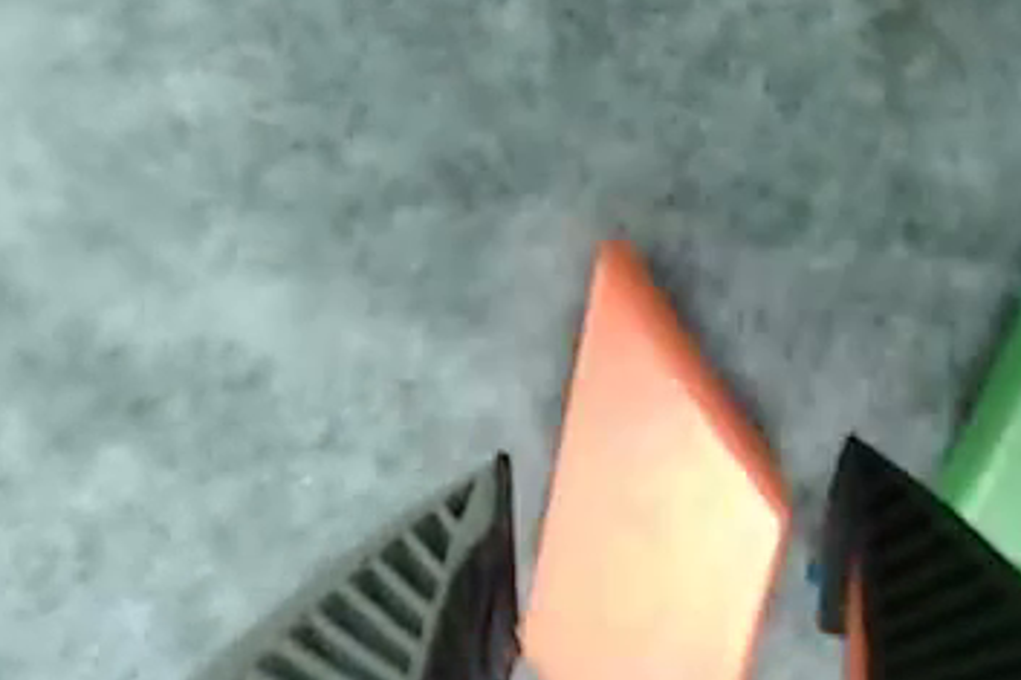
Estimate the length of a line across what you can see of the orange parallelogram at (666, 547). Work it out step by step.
Physical span ≈ 2.8 cm
Edges: (544, 521), (778, 571)
Span in pixels = √((778 - 544)² + (571 - 521)²) = 239 px
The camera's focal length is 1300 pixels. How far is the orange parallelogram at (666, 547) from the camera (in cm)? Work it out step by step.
Depth = focal length × physical span / span in pixels = 1300 × 2.8 / 239 = 15.2 cm
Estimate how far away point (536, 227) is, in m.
0.14
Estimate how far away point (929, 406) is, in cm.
14.5
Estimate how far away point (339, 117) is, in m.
0.14
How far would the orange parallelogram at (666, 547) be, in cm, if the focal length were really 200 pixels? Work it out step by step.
Depth = focal length × physical span / span in pixels = 200 × 2.8 / 239 = 2.3 cm
